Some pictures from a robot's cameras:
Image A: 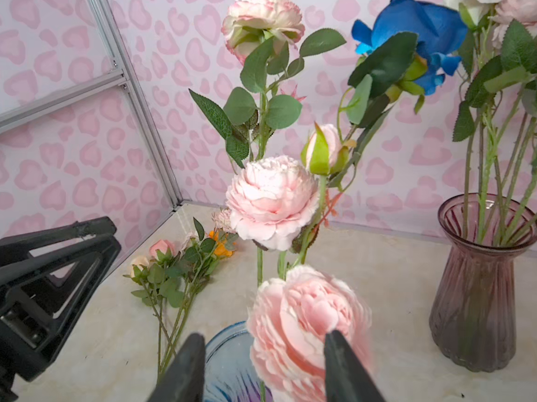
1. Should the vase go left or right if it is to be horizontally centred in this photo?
Left
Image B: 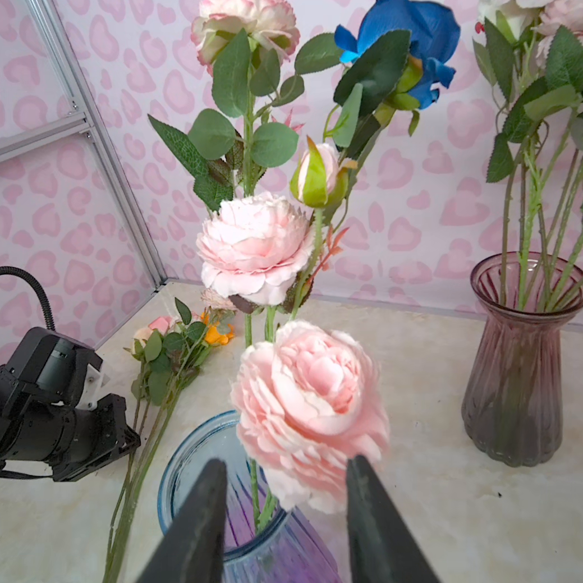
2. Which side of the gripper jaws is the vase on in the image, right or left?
Right
